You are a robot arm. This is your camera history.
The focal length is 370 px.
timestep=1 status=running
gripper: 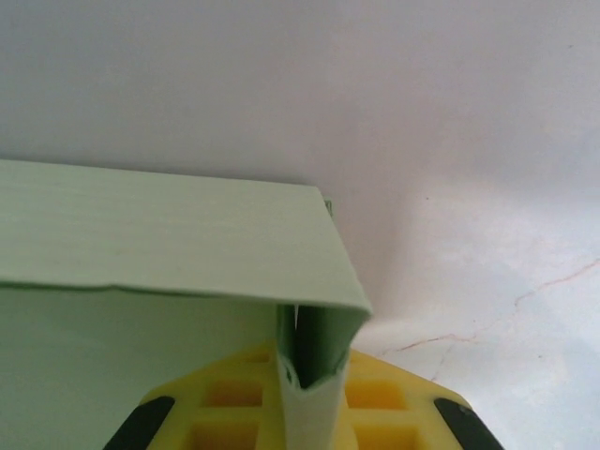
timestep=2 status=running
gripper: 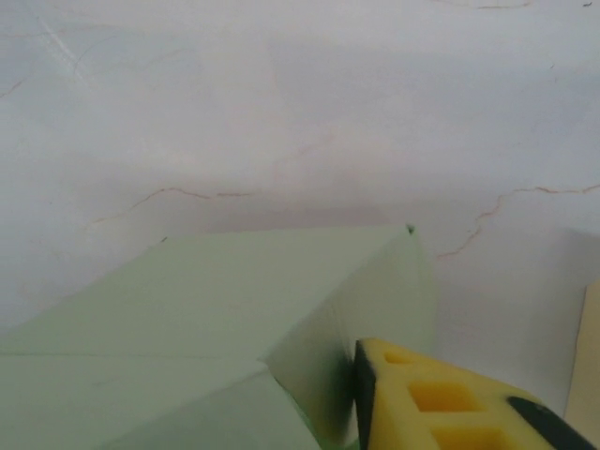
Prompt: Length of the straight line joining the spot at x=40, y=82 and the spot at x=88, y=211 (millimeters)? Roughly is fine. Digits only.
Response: 167

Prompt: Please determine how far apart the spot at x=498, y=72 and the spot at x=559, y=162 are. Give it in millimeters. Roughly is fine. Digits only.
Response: 84

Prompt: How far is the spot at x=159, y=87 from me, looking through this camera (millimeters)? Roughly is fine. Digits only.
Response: 317

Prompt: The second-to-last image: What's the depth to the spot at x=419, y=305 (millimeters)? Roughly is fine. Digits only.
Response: 93

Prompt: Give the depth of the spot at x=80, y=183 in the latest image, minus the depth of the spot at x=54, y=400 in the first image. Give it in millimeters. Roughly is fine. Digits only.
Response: 189

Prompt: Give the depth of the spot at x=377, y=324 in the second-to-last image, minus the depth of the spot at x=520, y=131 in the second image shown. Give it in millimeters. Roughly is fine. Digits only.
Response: -154

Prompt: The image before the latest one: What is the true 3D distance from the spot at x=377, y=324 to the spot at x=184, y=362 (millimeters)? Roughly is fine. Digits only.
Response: 50

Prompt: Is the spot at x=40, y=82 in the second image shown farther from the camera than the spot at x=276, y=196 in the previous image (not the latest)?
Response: yes

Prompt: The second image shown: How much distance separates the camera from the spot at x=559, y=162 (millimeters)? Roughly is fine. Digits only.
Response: 235

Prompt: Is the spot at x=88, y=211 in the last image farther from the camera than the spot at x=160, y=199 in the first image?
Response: yes

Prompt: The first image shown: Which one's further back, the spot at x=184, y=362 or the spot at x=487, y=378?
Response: spot at x=487, y=378

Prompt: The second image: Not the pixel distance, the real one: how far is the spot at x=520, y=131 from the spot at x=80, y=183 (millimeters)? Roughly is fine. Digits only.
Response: 324

